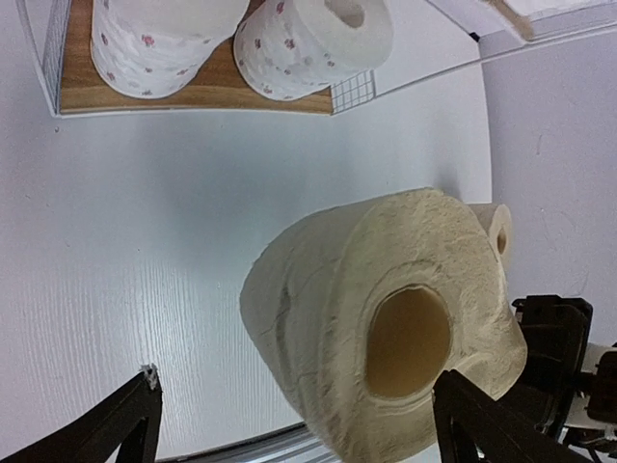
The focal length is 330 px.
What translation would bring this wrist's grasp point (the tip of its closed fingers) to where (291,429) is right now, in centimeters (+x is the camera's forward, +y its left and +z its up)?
(26.8, 1.0, -20.5)

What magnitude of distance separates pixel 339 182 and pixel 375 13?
20.1cm

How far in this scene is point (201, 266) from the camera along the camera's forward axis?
30.0 centimetres

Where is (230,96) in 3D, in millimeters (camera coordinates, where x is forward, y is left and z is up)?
(299, 67, 126)

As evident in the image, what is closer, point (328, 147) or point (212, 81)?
point (212, 81)

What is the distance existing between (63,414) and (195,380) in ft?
0.47

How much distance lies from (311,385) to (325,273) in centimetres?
3.5

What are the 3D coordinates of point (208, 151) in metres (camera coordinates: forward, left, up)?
(0.301, 0.087, 0.071)

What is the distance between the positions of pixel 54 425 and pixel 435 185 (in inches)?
23.69

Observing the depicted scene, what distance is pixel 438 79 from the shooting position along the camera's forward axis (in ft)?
1.70

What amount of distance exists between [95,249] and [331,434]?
24.5 cm

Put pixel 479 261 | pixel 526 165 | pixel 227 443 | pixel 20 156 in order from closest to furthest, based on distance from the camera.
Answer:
pixel 479 261 < pixel 20 156 < pixel 227 443 < pixel 526 165

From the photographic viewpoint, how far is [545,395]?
0.410 ft

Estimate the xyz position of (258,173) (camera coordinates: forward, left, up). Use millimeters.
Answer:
(331, 41, 54)

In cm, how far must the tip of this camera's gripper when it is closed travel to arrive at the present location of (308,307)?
2.9

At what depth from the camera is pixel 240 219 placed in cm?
32.2

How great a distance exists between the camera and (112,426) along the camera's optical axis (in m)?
0.06

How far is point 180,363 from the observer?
288 millimetres

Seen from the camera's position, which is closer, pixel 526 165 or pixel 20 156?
pixel 20 156

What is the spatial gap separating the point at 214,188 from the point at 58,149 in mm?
152

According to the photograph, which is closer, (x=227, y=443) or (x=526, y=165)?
(x=227, y=443)

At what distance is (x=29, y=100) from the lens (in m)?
0.20

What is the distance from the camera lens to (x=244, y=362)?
32.6 centimetres

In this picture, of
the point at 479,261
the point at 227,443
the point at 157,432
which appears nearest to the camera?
the point at 157,432

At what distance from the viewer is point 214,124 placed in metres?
0.30

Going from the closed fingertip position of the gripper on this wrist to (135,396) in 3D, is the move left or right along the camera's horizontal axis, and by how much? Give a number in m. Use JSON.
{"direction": "left", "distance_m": 0.046}

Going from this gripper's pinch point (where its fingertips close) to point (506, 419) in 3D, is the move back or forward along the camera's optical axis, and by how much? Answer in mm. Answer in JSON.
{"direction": "back", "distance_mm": 33}
